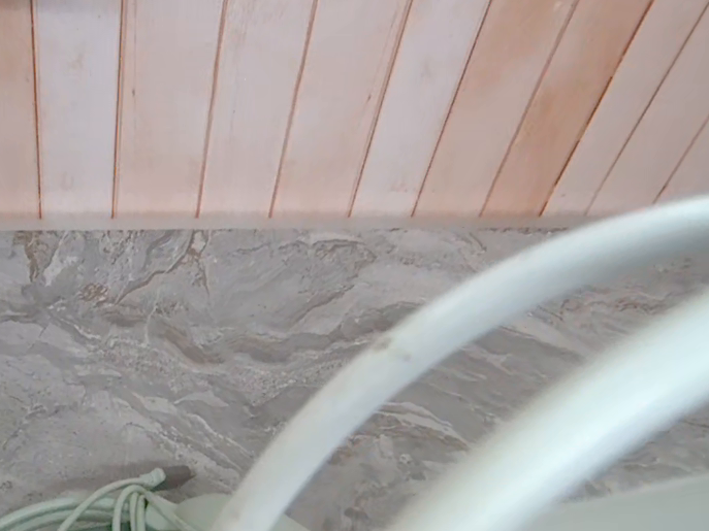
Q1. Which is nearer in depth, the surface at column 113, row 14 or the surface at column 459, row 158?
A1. The surface at column 113, row 14

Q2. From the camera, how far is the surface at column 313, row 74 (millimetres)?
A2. Roughly 605 millimeters

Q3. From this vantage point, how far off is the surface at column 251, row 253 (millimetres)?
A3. Roughly 589 millimeters

